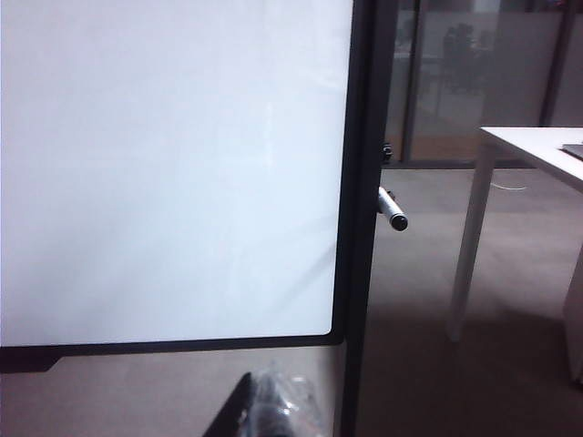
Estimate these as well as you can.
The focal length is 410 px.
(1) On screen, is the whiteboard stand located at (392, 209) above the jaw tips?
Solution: yes
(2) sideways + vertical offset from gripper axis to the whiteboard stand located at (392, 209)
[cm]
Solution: right: 9.3; down: 11.6
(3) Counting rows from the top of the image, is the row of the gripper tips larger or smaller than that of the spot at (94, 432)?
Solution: smaller
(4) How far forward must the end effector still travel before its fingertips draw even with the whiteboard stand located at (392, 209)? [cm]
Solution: 27.6
